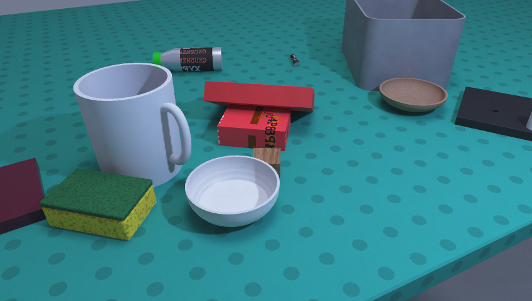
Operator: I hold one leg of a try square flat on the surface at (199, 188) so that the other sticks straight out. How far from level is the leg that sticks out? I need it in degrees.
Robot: Approx. 33°
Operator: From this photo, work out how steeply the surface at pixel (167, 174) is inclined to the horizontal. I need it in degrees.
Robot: Approx. 88°
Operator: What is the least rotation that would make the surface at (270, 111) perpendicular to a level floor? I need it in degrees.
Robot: Approx. 90°
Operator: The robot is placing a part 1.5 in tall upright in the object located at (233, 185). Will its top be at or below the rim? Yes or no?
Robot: No
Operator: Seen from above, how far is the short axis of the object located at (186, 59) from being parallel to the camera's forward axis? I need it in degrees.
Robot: Approx. 4°
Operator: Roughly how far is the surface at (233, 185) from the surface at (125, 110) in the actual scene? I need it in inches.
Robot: Approx. 5.4 in
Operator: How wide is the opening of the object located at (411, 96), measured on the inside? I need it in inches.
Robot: Approx. 3.6 in
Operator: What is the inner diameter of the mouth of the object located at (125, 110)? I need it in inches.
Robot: Approx. 3.5 in
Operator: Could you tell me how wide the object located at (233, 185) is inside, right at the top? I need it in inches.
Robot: Approx. 3.5 in
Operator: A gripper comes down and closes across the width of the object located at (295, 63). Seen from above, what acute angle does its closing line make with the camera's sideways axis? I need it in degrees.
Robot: Approx. 7°
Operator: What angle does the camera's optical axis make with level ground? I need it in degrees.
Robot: Approx. 34°
